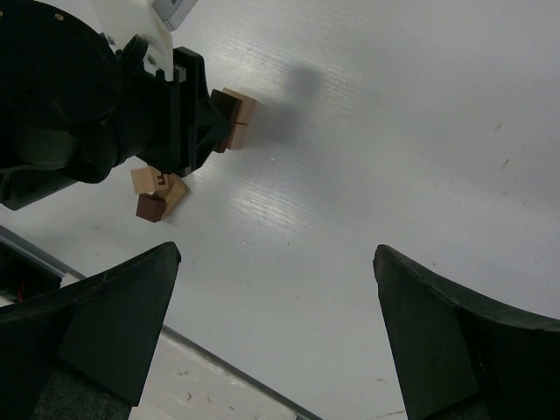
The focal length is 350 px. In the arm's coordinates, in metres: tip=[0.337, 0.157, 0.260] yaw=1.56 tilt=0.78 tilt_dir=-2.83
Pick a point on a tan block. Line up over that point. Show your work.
Tan block: pixel (149, 179)
Spot straight below the gripper: (351, 194)
Gap right in the picture ~ -0.232 m
Gap up in the picture ~ 0.014 m
Picture right, in the arm's axes = (cos(yaw), sin(yaw)) = (cos(1.56), sin(1.56)) = (0.011, 1.000)
Picture up, in the arm's axes = (-sin(yaw), cos(yaw)) = (-1.000, 0.011)
Move = gap right * picture right + gap up * picture up = -0.232 * (0.011, 1.000) + 0.014 * (-1.000, 0.011) = (-0.017, -0.232) m
Target = tip + move = (0.337, 0.157) + (-0.017, -0.232) = (0.320, -0.075) m
Length of the move = sqrt((-0.017)**2 + (-0.232)**2) = 0.233 m
Lined up already (within 0.02 m)? 0.233 >= 0.02, so no
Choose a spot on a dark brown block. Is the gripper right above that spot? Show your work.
Dark brown block: pixel (150, 209)
Spot straight below the gripper: (351, 194)
Gap right in the picture ~ -0.246 m
Gap up in the picture ~ -0.025 m
Picture right, in the arm's axes = (cos(yaw), sin(yaw)) = (cos(1.56), sin(1.56)) = (0.011, 1.000)
Picture up, in the arm's axes = (-sin(yaw), cos(yaw)) = (-1.000, 0.011)
Move = gap right * picture right + gap up * picture up = -0.246 * (0.011, 1.000) + (-0.025) * (-1.000, 0.011) = (0.022, -0.246) m
Target = tip + move = (0.337, 0.157) + (0.022, -0.246) = (0.359, -0.089) m
Length of the move = sqrt(0.022**2 + (-0.246)**2) = 0.247 m
Lined up (within 0.02 m)? 0.247 >= 0.02, so no
